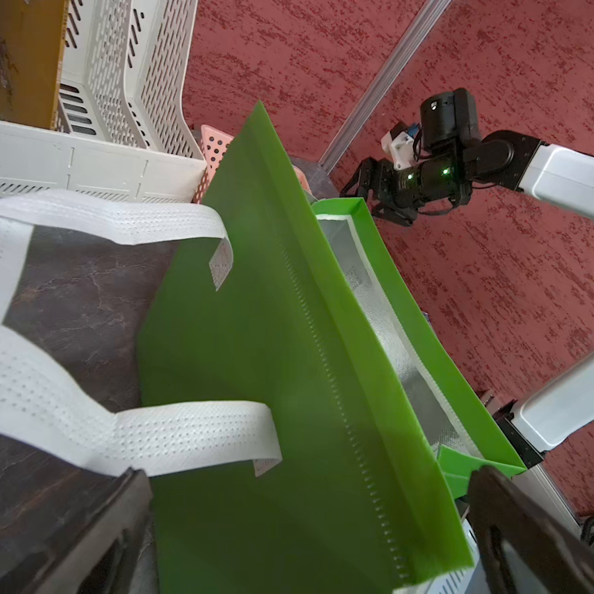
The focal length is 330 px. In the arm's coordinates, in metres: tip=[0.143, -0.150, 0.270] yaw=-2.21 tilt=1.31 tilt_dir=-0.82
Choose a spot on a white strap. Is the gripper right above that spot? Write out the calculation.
White strap: pixel (17, 394)
Where the gripper would land: (111, 588)
Gap right in the image ≈ -0.079 m
Gap up in the image ≈ 0.015 m
Image right, in the arm's axes = (cos(yaw), sin(yaw)) = (cos(-2.21), sin(-2.21)) = (-0.597, -0.803)
Image up, in the arm's axes = (-sin(yaw), cos(yaw)) = (0.803, -0.597)
Move = gap right × image right + gap up × image up = -0.079 × (-0.597, -0.803) + 0.015 × (0.803, -0.597) = (0.059, 0.054) m
New position = tip + move = (0.143, -0.150) + (0.059, 0.054) = (0.202, -0.096) m
Length of the move = √(0.059² + 0.054²) = 0.080 m
Lined up (within 0.02 m)? 0.080 ≥ 0.02, so no
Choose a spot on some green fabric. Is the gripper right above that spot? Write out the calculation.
Green fabric: pixel (347, 520)
Where the gripper would land: (111, 588)
Gap right in the image ≈ 0.032 m
Gap up in the image ≈ 0.000 m
Image right, in the arm's axes = (cos(yaw), sin(yaw)) = (cos(-2.21), sin(-2.21)) = (-0.597, -0.803)
Image up, in the arm's axes = (-sin(yaw), cos(yaw)) = (0.803, -0.597)
Move = gap right × image right + gap up × image up = 0.032 × (-0.597, -0.803) + 0.000 × (0.803, -0.597) = (-0.019, -0.026) m
New position = tip + move = (0.143, -0.150) + (-0.019, -0.026) = (0.124, -0.176) m
Length of the move = √((-0.019)² + (-0.026)²) = 0.032 m
Lined up (within 0.02 m)? 0.032 ≥ 0.02, so no
